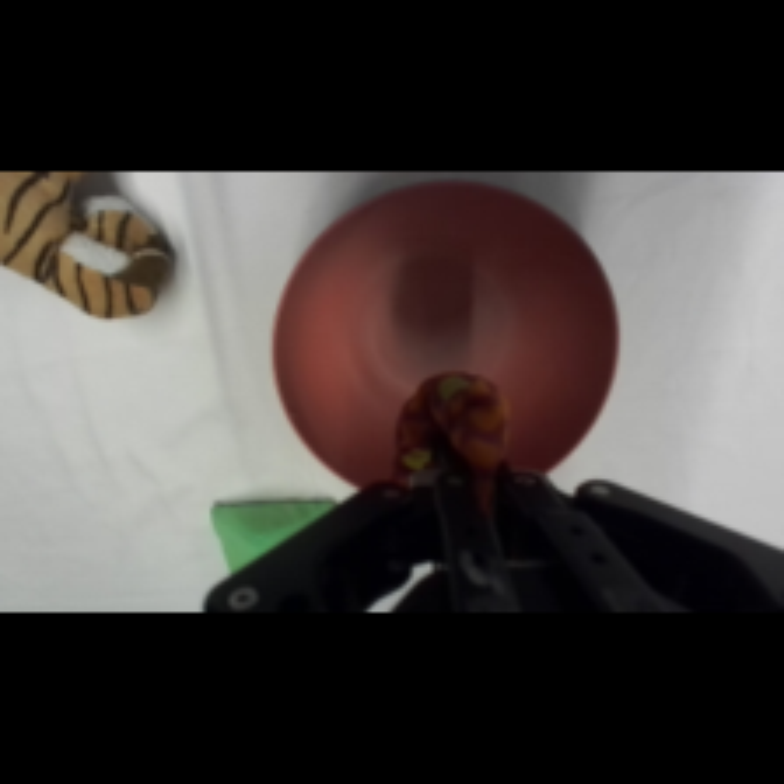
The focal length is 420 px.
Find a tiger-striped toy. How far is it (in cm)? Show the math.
Location: (103, 260)
Endpoints: (50, 287), (98, 202)
Apparent size = sqrt((98 - 50)^2 + (287 - 202)^2) = 98 px
Physical size ≈ 5.2 cm
Distance = focal length * physical size / apparent size = 420 * 5.2 / 98 = 22.3 cm
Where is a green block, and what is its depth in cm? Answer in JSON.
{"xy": [246, 533], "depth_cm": 31.7}
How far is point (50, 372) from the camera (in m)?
0.294
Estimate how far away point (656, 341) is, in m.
0.265
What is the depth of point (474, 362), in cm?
26.9
